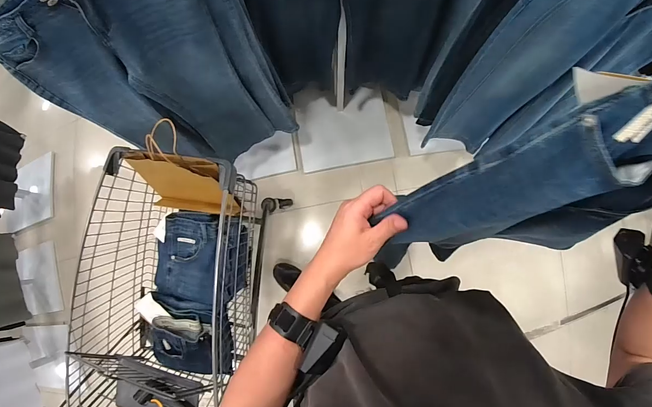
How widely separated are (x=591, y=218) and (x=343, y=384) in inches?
14.18

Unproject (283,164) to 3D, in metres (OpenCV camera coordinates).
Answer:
(-0.193, -0.176, 1.488)

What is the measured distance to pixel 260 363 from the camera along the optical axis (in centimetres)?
35.8

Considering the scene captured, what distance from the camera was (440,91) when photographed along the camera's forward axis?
936mm

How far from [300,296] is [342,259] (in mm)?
66

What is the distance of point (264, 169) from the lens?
57.94 inches

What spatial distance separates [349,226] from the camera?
0.38 meters

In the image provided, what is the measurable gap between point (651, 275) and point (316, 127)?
1409 millimetres

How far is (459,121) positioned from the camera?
3.250 feet

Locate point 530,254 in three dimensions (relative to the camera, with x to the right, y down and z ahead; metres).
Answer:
(1.007, 0.245, 1.429)

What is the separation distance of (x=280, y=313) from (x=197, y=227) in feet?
1.89

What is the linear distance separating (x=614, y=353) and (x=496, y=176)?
308 millimetres

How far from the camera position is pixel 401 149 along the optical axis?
4.952ft

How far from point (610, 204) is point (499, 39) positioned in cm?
45.4

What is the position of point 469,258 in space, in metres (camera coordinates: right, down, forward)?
(0.653, 0.252, 1.423)

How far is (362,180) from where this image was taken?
149.8 cm

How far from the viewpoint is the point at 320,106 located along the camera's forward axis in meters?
1.50

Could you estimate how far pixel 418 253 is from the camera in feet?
4.66
